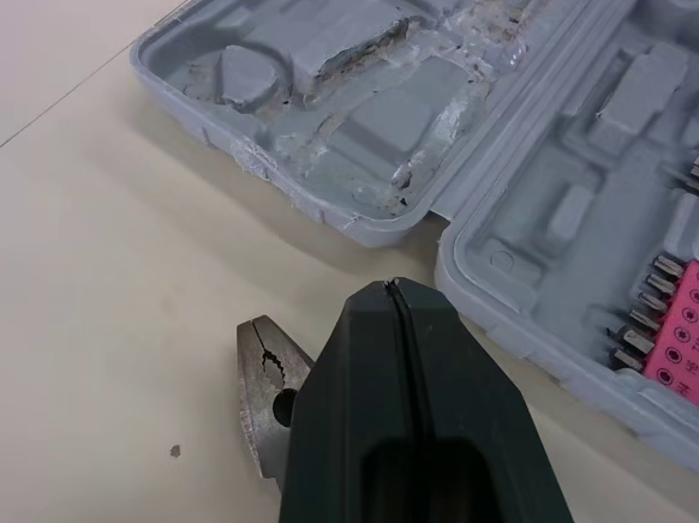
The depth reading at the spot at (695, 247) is 0.17 m.
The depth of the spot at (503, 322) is 0.14 m.
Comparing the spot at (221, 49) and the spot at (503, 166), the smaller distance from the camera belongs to the spot at (503, 166).
